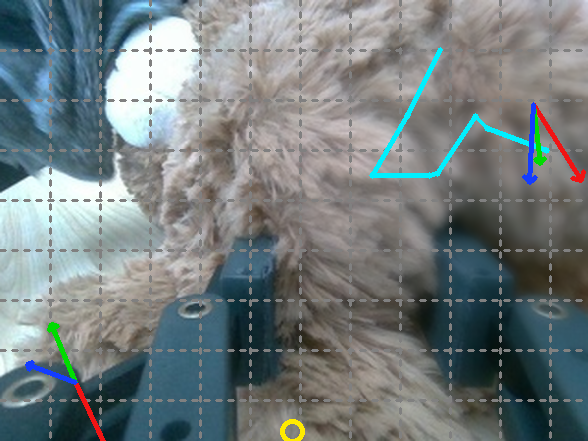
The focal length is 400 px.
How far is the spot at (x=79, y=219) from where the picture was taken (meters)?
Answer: About 0.344 meters.
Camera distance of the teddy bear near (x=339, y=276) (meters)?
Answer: About 0.079 meters.
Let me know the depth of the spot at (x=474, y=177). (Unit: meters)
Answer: About 0.080 meters.
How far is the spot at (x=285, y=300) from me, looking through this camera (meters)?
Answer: About 0.081 meters.
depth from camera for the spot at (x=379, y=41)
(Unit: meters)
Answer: About 0.081 meters.
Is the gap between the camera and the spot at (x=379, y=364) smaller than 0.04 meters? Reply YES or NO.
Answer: NO.
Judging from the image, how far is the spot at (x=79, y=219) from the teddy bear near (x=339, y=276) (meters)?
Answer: About 0.325 meters.
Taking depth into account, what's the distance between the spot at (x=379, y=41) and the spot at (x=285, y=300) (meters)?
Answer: About 0.056 meters.
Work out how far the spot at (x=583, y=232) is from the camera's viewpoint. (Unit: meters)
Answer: About 0.074 meters.
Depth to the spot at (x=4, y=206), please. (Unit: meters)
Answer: About 0.450 meters.
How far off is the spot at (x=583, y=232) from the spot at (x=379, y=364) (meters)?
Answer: About 0.048 meters.
